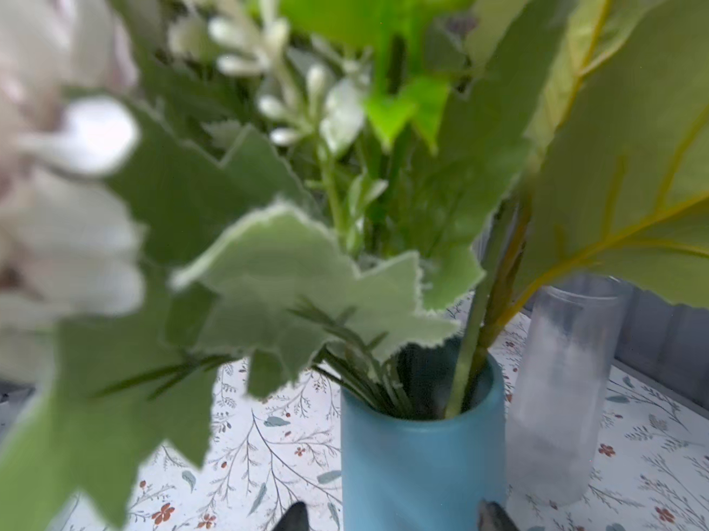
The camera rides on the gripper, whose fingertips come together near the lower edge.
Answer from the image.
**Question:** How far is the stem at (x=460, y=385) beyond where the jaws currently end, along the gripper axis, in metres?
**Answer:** 0.068 m.

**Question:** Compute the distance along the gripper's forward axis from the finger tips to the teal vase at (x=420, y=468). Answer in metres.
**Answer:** The teal vase at (x=420, y=468): 0.036 m.

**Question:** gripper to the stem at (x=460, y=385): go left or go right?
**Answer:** Going by the photo, right.

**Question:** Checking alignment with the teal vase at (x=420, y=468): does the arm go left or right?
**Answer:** The teal vase at (x=420, y=468)? right.

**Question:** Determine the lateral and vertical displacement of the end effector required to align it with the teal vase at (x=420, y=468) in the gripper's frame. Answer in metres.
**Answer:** You'd move 0.011 m right and 0.022 m down.

